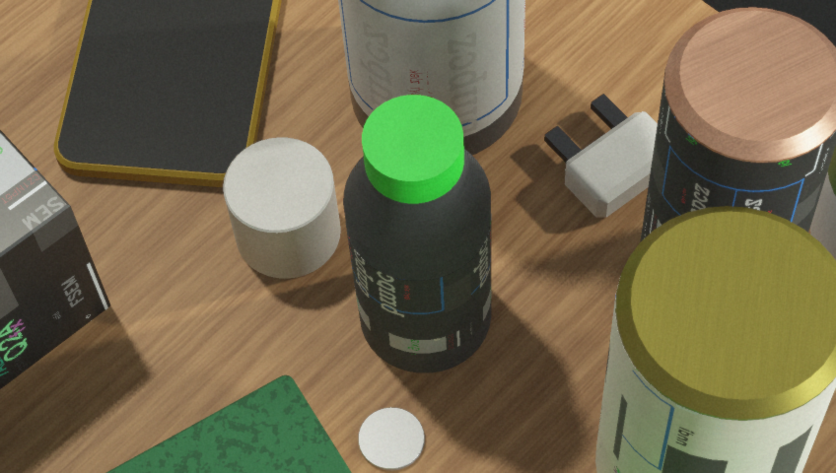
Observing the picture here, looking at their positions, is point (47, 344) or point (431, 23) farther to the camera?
point (47, 344)

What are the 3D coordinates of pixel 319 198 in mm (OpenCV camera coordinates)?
(-33, -13, 631)

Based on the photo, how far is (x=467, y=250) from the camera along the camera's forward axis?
571mm

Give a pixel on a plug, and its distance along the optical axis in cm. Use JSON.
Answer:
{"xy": [608, 159], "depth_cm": 65.7}

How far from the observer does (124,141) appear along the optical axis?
676 millimetres

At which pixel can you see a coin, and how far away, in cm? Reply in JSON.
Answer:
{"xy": [390, 439], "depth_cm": 62.3}

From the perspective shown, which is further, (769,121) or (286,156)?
(286,156)

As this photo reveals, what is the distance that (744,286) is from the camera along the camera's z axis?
511mm

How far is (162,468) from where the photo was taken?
58.4 centimetres

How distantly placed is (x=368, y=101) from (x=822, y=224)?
0.17 m

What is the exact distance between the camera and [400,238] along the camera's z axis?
56.0cm

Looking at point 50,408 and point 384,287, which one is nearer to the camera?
point 384,287

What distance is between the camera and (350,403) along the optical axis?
0.63 metres

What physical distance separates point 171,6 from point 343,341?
0.15m

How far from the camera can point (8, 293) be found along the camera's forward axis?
599mm

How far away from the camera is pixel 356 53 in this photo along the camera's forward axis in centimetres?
63.9

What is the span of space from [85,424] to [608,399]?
189 millimetres

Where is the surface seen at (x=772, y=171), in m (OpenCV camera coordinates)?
(0.101, -0.018, 0.527)

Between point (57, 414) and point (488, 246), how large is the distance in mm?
163
